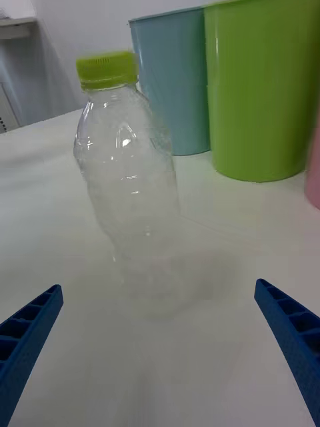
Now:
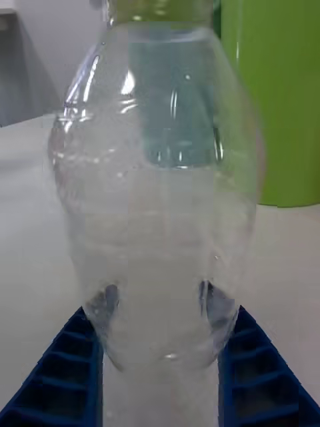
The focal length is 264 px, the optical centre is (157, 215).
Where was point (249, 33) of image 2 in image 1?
[223, 51]
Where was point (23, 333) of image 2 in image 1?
[63, 262]
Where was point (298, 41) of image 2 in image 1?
[255, 57]
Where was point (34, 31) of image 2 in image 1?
[53, 36]
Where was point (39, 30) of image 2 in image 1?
[58, 35]
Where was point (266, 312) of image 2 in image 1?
[230, 248]
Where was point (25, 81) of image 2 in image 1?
[43, 81]
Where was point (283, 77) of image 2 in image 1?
[247, 83]
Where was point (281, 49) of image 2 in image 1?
[245, 63]
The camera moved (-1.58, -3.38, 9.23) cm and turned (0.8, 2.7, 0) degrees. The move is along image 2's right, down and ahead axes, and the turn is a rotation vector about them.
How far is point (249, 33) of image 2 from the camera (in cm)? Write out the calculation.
In image 1: (223, 51)
Lens distortion: too large to triangulate
Depth by eye ~ 22.4 cm
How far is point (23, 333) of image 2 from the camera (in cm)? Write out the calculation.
In image 1: (63, 262)
Lens distortion: small
Corrected for the turn = (63, 262) rotated by (-0.8, -2.7, 0) degrees = (48, 267)
Disparity in y = 267 - 333 = -66 px
Pixels from centre = 267 - 215 = 52 px
Depth = (focal length * move down - pixels from centre * move ahead) / disparity = (264 * (-3.38) - 52 * 9.23) / (-66) = (-892.32 - 479.96) / (-66) = -1372.28 / (-66) = 20.8 cm
